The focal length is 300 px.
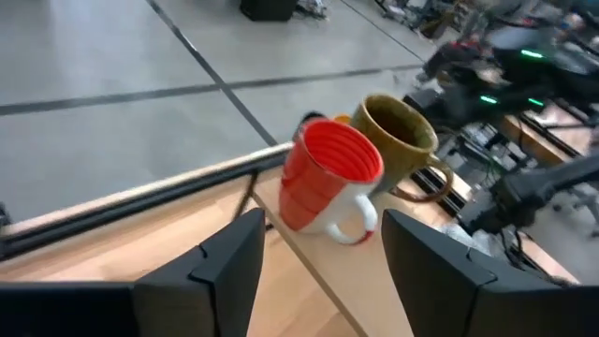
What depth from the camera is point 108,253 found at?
0.379 m

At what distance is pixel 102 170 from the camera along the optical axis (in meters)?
1.402

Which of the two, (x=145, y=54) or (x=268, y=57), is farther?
(x=268, y=57)

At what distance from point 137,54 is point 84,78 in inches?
18.04

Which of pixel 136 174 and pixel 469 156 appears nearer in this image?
pixel 136 174

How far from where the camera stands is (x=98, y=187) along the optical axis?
4.384 ft

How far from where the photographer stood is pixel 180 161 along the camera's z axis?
161.0 cm

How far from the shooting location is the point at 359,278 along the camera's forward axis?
1.065 ft

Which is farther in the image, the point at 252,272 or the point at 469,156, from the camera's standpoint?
the point at 469,156

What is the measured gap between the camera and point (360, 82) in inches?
126.49

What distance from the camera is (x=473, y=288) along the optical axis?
0.196 ft

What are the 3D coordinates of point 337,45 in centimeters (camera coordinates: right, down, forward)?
(44.2, -154.9, 371.8)

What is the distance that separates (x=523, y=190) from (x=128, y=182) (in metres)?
1.496

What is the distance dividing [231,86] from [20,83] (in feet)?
3.912

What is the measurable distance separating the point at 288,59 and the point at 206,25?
818mm

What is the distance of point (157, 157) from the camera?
1.571 metres

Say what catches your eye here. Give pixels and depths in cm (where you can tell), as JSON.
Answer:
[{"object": "red mug", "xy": [328, 178], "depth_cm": 25.5}, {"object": "olive-brown mug", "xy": [398, 140]}]

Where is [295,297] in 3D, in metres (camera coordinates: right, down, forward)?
(-0.009, 0.182, 0.438)
